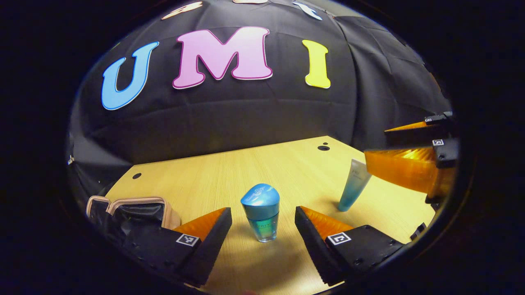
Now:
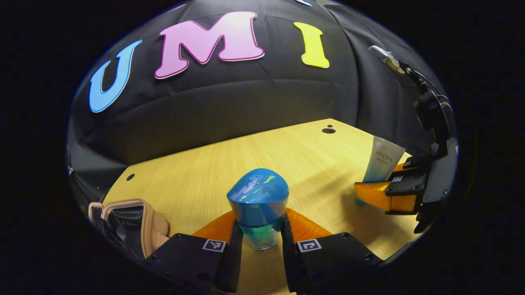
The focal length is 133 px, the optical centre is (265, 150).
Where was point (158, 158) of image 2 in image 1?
[166, 161]
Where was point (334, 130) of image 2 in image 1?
[328, 147]
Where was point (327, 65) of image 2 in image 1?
[328, 86]
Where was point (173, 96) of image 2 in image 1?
[187, 106]
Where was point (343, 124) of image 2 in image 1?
[337, 142]
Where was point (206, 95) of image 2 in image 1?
[217, 109]
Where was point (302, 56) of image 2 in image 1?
[306, 77]
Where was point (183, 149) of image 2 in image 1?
[190, 155]
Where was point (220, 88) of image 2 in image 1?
[231, 104]
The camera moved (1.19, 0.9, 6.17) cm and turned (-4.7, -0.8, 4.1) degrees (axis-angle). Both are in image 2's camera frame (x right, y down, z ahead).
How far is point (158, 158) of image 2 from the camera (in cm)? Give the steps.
Match in image 1: (166, 161)
Lens distortion: too large to triangulate
Depth by eye ≈ 43.6 cm
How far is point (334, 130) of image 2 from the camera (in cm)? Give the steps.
Match in image 1: (328, 147)
Lens distortion: too large to triangulate
Depth by eye ≈ 45.9 cm
